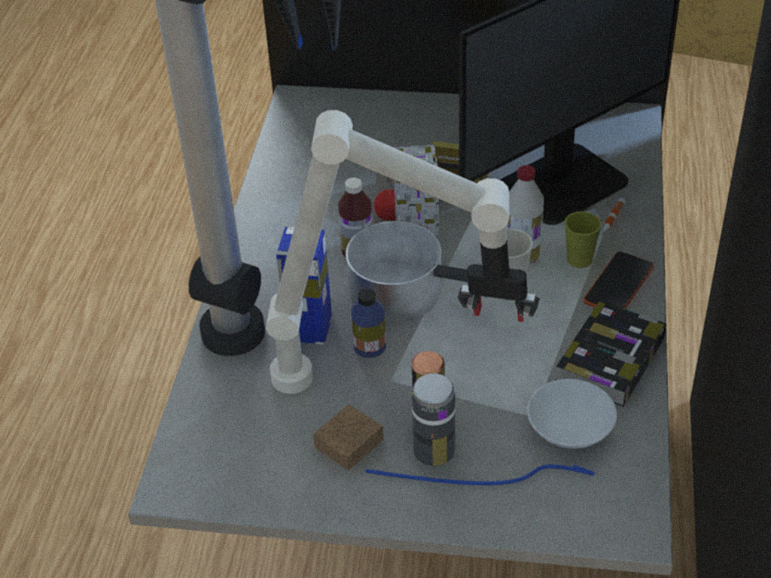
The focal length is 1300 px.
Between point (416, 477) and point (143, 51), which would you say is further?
point (143, 51)

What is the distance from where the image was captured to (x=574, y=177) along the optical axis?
2.583 meters

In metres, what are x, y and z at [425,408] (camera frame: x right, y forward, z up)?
(0.060, 1.987, -0.182)

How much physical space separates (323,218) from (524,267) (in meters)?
0.492

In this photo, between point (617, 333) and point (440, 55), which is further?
point (440, 55)

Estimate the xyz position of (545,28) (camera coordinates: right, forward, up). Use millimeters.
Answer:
(280, 2280, 456)

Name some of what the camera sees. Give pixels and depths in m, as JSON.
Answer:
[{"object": "cup", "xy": [581, 238], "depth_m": 2.342}]

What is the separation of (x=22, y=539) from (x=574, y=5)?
72.97 inches

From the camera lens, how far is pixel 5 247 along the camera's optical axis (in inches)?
155.55

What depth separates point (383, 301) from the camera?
2282 millimetres

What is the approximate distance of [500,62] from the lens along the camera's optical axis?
2.255 m

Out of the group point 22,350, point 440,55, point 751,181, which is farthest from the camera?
point 22,350

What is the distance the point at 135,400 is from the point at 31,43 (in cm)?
188.2

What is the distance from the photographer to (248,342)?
225.8 centimetres

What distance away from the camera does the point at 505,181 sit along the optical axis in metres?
2.580

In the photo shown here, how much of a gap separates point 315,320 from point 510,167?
61.4 centimetres

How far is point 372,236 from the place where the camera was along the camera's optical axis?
238.0 centimetres

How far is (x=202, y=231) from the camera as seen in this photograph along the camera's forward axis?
2109 millimetres
